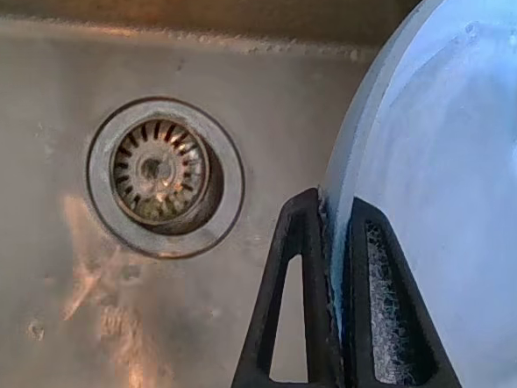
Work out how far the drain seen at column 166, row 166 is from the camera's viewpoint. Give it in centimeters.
~44.4 cm
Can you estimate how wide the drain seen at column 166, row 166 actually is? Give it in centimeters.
~12.2 cm
